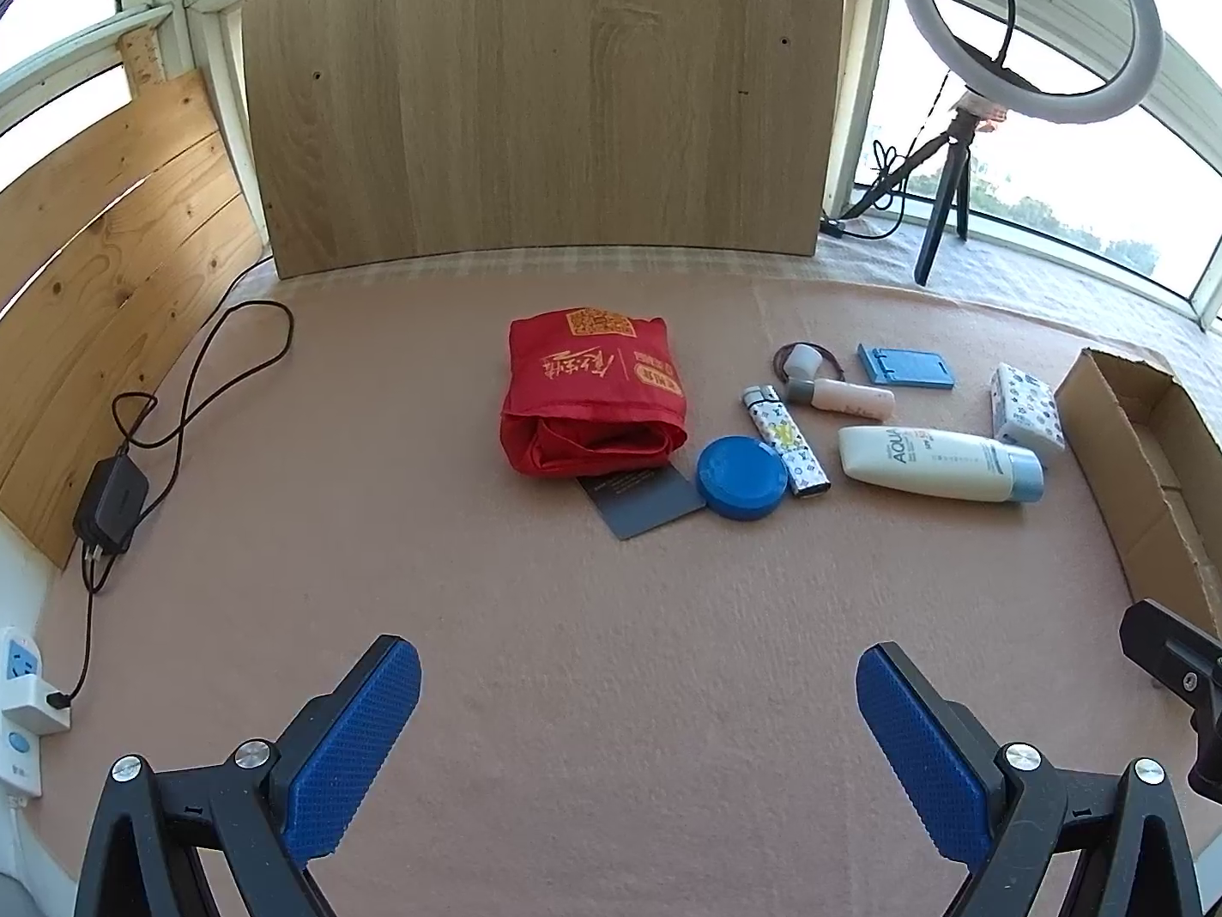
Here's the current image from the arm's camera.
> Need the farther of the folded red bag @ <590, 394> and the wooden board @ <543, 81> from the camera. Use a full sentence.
From the camera's viewpoint, the farther of the folded red bag @ <590, 394> and the wooden board @ <543, 81> is the wooden board.
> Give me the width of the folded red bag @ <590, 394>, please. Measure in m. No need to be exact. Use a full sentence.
The span of the folded red bag @ <590, 394> from edge to edge is 0.10 m.
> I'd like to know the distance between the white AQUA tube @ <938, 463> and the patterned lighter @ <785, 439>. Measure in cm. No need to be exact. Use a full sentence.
The distance from the white AQUA tube @ <938, 463> to the patterned lighter @ <785, 439> is 9 cm.
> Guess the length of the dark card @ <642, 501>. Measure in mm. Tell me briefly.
End to end, the dark card @ <642, 501> spans about 52 mm.
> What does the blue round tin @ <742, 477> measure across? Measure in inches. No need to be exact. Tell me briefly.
The blue round tin @ <742, 477> measures 2 in across.
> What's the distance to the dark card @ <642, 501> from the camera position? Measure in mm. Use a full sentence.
Measured from the camera, the dark card @ <642, 501> is 280 mm away.
